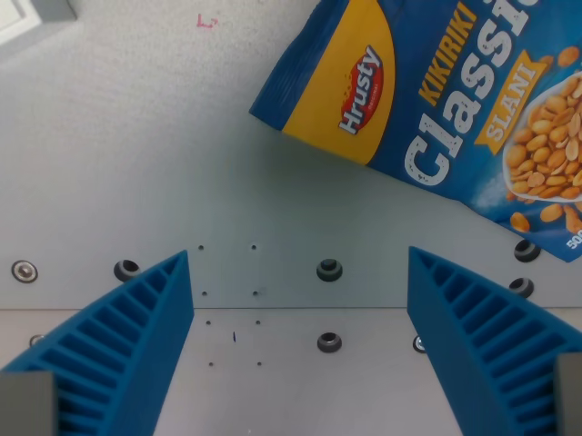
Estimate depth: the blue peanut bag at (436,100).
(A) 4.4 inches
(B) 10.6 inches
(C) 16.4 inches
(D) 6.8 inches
(B) 10.6 inches
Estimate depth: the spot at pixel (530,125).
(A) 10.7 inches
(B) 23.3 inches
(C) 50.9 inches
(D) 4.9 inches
(A) 10.7 inches
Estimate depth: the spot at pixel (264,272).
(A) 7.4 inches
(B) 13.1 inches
(B) 13.1 inches
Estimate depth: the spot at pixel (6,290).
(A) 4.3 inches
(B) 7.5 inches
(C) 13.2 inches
(C) 13.2 inches
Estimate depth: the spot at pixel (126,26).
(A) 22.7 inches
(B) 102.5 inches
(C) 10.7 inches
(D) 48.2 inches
(C) 10.7 inches
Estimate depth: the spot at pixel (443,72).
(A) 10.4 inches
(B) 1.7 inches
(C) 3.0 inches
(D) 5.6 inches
(A) 10.4 inches
